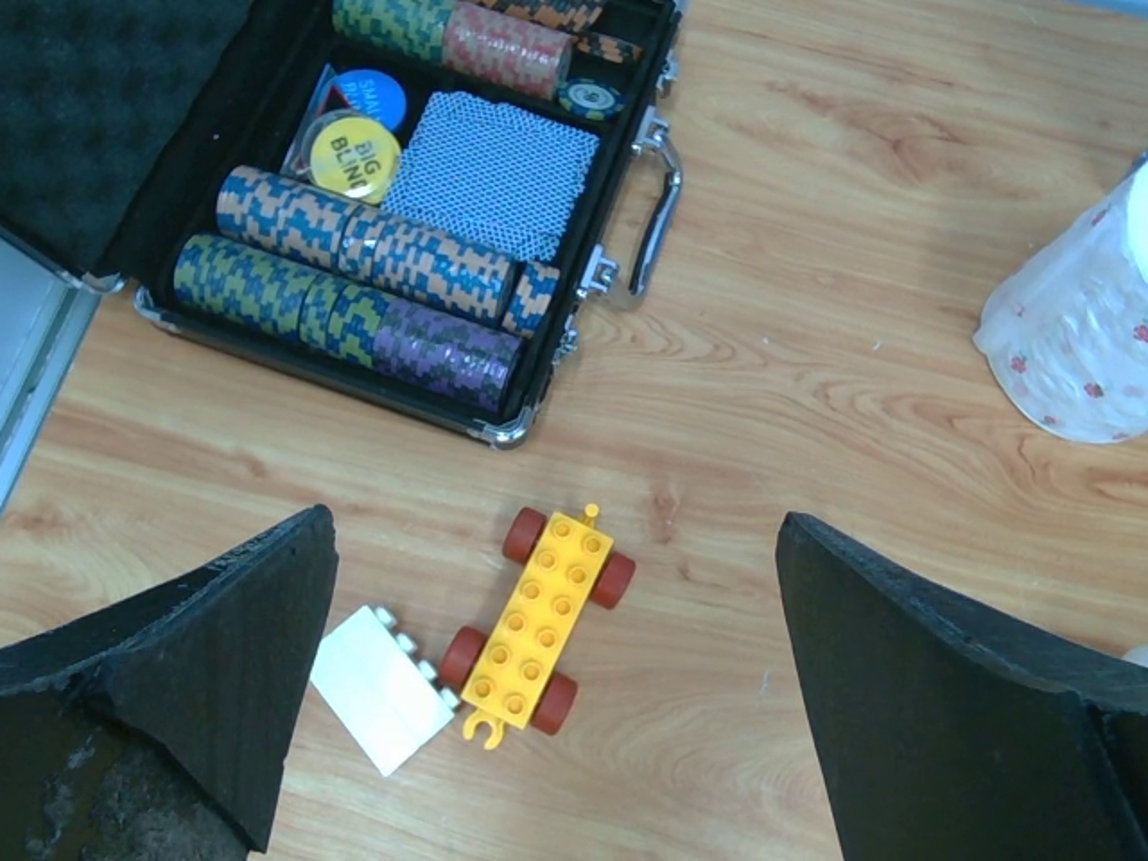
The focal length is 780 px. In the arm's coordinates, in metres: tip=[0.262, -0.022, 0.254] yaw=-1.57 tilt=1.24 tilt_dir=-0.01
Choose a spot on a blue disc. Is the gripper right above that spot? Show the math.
Blue disc: at (372, 90)
Where the gripper would land: (534, 638)
Offset right in the picture ≈ -0.103 m
Offset up in the picture ≈ 0.307 m
Picture right, in the arm's axes = (cos(yaw), sin(yaw)) = (cos(-1.57), sin(-1.57)) = (0.001, -1.000)
Picture up, in the arm's axes = (-sin(yaw), cos(yaw)) = (1.000, 0.001)
Move = offset right · picture right + offset up · picture up = -0.103 · (0.001, -1.000) + 0.307 · (1.000, 0.001) = (0.307, 0.103) m
Target = tip + move = (0.262, -0.022) + (0.307, 0.103) = (0.569, 0.081) m
Distance to move = √(0.307² + 0.103²) = 0.324 m
Lined up (within 0.02 m)? 0.324 ≥ 0.02, so no
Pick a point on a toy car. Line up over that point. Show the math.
Toy car: at (503, 677)
Where the gripper would land: (534, 638)
Offset right in the picture ≈ -0.014 m
Offset up in the picture ≈ -0.018 m
Picture right, in the arm's axes = (cos(yaw), sin(yaw)) = (cos(-1.57), sin(-1.57)) = (0.001, -1.000)
Picture up, in the arm's axes = (-sin(yaw), cos(yaw)) = (1.000, 0.001)
Move = offset right · picture right + offset up · picture up = -0.014 · (0.001, -1.000) + (-0.018) · (1.000, 0.001) = (-0.018, 0.014) m
Target = tip + move = (0.262, -0.022) + (-0.018, 0.014) = (0.244, -0.008) m
Distance to move = √((-0.018)² + 0.014²) = 0.023 m
Already lined up (within 0.02 m)? 0.023 ≥ 0.02, so no
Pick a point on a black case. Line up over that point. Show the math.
Black case: at (76, 112)
Where the gripper would land: (534, 638)
Offset right in the picture ≈ -0.220 m
Offset up in the picture ≈ 0.225 m
Picture right, in the arm's axes = (cos(yaw), sin(yaw)) = (cos(-1.57), sin(-1.57)) = (0.001, -1.000)
Picture up, in the arm's axes = (-sin(yaw), cos(yaw)) = (1.000, 0.001)
Move = offset right · picture right + offset up · picture up = -0.220 · (0.001, -1.000) + 0.225 · (1.000, 0.001) = (0.225, 0.220) m
Target = tip + move = (0.262, -0.022) + (0.225, 0.220) = (0.487, 0.198) m
Distance to move = √(0.225² + 0.220²) = 0.315 m
Already lined up (within 0.02 m)? 0.315 ≥ 0.02, so no
